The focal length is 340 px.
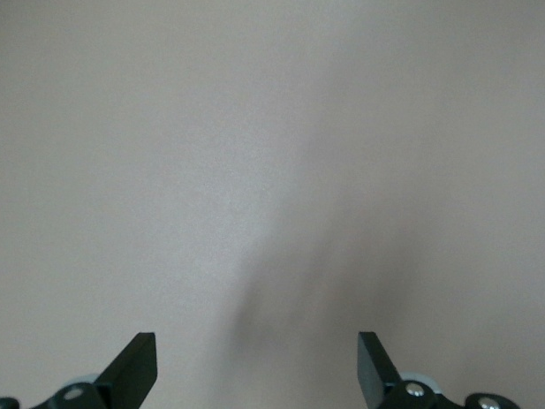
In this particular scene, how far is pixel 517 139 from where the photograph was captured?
0.293 metres

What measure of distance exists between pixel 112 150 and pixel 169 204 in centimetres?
6.8

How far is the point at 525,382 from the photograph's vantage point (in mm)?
275

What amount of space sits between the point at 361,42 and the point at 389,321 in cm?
24.3

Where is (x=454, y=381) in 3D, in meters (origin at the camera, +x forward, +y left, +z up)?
(0.277, -0.151, -0.147)

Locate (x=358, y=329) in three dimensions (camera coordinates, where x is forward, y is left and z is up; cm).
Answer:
(28.1, -7.1, -10.4)

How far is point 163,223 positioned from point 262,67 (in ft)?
0.527

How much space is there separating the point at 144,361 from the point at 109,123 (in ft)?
0.750

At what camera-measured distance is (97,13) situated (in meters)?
0.308

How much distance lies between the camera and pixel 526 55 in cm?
29.9

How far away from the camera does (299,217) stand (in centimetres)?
29.0

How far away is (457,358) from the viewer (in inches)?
10.95

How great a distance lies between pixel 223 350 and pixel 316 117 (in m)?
0.212

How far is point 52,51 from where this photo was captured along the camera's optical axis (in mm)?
305

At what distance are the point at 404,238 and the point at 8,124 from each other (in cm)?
35.5

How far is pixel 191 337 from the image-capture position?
283 mm

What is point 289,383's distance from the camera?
0.911ft

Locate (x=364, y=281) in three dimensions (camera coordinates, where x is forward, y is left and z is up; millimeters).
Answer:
(285, -77, -65)
